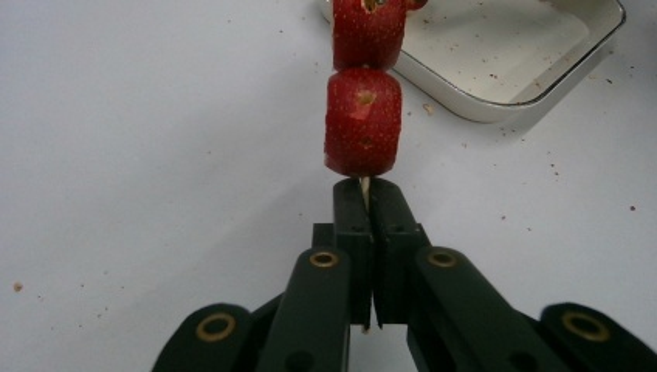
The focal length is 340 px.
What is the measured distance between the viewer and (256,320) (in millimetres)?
63

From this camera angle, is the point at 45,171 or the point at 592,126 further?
the point at 592,126

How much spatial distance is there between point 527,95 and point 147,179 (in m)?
0.19

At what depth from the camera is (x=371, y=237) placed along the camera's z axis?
76 mm

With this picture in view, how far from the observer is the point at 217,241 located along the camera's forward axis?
0.425 ft

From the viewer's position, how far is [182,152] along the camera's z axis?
150 millimetres

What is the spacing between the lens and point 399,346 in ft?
0.37

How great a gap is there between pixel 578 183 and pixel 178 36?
221 mm

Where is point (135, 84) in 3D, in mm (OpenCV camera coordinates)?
(-98, -52, 169)

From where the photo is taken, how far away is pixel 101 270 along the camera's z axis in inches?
4.77

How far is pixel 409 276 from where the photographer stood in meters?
0.07

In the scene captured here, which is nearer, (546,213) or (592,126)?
(546,213)

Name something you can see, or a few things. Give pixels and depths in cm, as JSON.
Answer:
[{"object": "thin wooden skewer", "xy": [364, 185], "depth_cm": 9.4}]

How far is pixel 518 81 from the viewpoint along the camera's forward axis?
18.4 centimetres

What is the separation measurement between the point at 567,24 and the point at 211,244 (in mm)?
253

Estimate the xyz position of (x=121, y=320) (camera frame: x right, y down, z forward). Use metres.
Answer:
(-0.070, 0.045, 0.113)

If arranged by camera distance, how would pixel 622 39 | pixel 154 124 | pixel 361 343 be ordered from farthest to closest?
pixel 622 39
pixel 154 124
pixel 361 343

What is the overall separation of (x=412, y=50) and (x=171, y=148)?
13.9 cm
